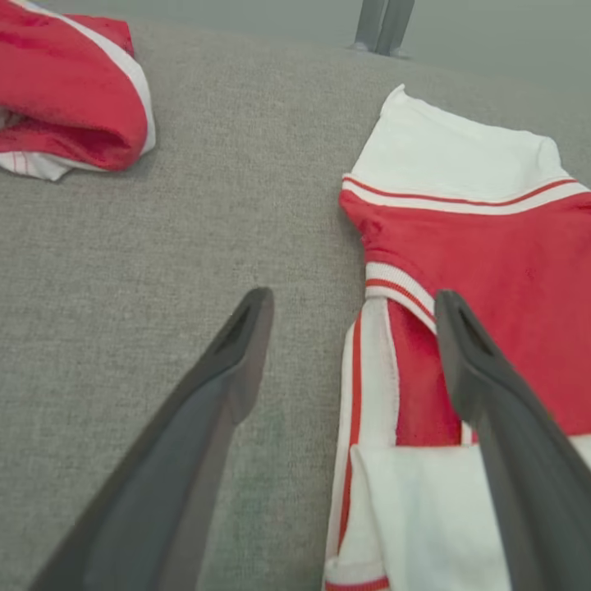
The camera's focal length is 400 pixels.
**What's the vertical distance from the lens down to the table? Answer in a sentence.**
The camera is 0.164m above the table.

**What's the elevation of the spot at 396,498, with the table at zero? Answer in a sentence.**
The spot at 396,498 is 0.018m above the table.

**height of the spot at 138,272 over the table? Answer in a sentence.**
The spot at 138,272 is 0.000m above the table.

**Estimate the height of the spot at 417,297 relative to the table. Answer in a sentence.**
Measured up from the table, the spot at 417,297 is at 0.023m.

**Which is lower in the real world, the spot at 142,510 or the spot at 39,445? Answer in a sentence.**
The one that's lower is the spot at 39,445.

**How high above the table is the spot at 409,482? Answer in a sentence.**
Relative to the table, the height of the spot at 409,482 is 0.017m.

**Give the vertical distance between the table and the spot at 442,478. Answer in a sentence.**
The spot at 442,478 is 0.017m above the table.

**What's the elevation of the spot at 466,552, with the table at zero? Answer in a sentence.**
Measured up from the table, the spot at 466,552 is at 0.017m.

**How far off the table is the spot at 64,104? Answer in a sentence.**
Relative to the table, the height of the spot at 64,104 is 0.035m.

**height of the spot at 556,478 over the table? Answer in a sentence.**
Relative to the table, the height of the spot at 556,478 is 0.103m.

